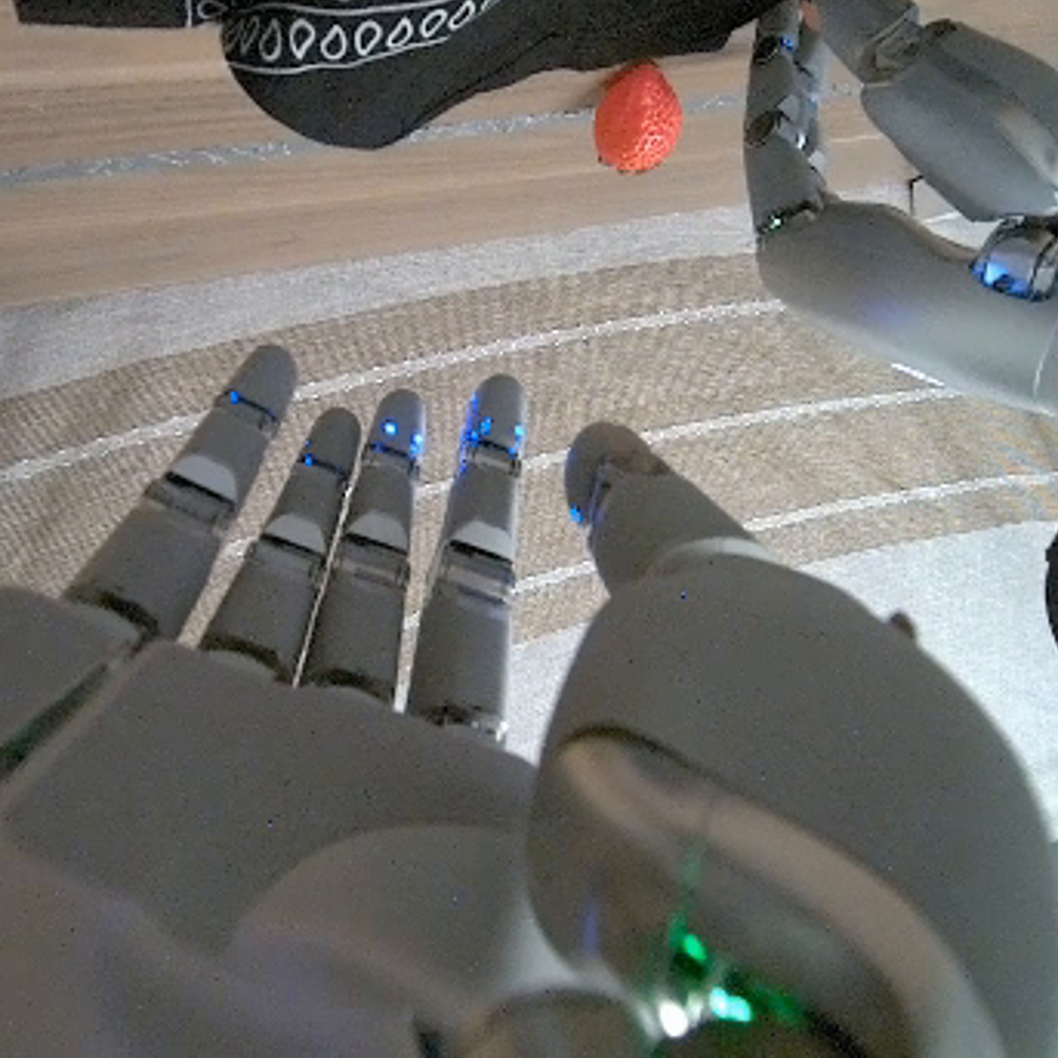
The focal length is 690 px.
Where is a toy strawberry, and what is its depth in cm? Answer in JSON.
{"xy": [636, 112], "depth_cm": 34.0}
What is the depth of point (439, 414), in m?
0.651
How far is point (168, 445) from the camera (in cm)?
60.4
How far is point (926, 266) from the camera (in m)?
0.233
